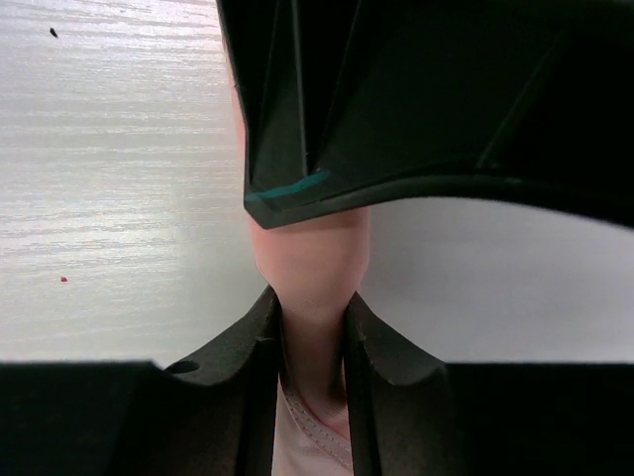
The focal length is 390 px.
Q: How far into the scene is the point at 488,256, counting from the camera?
A: Approx. 170 mm.
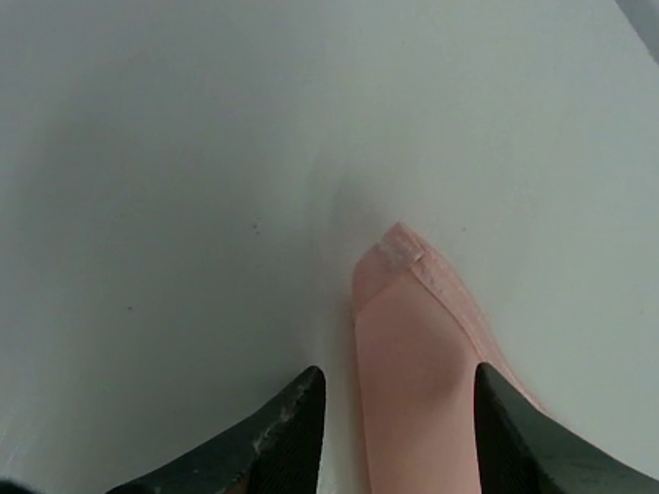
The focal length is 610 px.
Q: How far into the scene is the point at 346,187, counting from the camera?
A: Approx. 152 mm.
